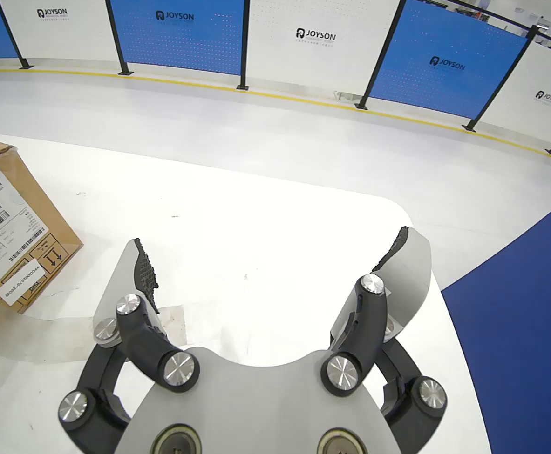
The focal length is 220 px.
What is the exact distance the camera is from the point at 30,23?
2.042 metres

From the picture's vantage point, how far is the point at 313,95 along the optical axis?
8.331 feet

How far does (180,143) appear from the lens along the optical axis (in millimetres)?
1647

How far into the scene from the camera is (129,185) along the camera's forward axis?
1.370ft

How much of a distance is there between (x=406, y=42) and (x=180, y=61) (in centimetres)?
238.5

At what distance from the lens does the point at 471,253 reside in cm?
137.0

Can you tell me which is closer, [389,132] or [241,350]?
[241,350]

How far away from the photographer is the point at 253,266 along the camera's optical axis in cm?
35.2

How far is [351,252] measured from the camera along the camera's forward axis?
1.309ft

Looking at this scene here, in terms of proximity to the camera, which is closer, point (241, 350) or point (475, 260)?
point (241, 350)

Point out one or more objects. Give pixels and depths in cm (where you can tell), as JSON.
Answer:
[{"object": "table", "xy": [263, 204], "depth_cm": 44.1}, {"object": "box", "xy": [21, 241]}, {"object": "pale strip", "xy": [53, 340]}]

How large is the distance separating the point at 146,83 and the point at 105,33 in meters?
0.716

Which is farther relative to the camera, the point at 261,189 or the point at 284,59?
the point at 284,59

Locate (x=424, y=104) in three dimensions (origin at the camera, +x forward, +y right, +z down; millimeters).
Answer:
(2512, 1700, -1411)

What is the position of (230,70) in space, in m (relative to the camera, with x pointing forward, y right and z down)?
(2.375, -0.531, -1.736)

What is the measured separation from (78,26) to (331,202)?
3.528 m

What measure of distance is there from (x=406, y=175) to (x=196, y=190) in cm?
184.1

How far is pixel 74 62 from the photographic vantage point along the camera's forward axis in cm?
235.0
